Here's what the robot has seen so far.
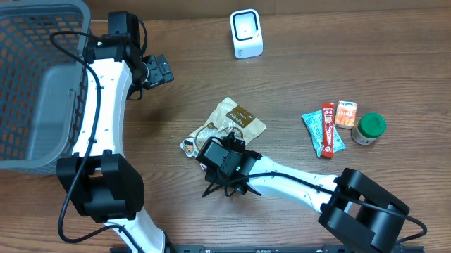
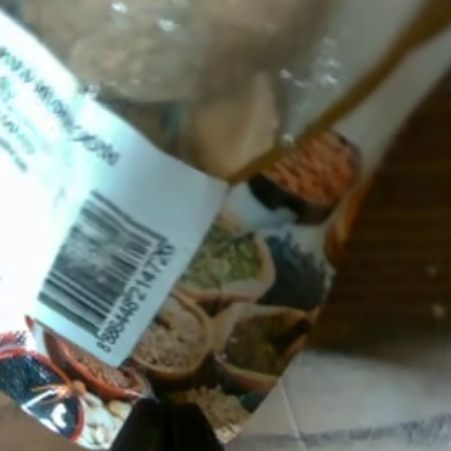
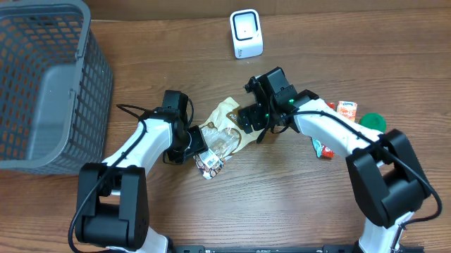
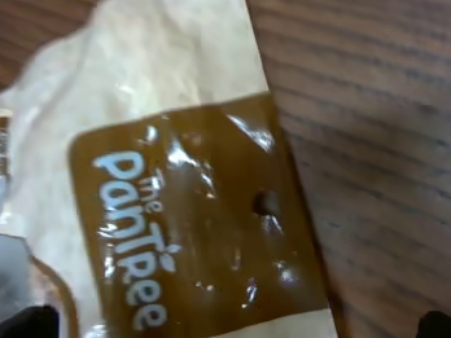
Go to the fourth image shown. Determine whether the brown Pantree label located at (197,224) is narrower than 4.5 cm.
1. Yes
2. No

2. No

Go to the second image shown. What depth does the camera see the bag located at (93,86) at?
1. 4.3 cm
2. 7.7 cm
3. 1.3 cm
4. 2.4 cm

2. 7.7 cm

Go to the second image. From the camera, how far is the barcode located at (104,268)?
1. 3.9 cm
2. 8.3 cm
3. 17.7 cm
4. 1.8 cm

2. 8.3 cm

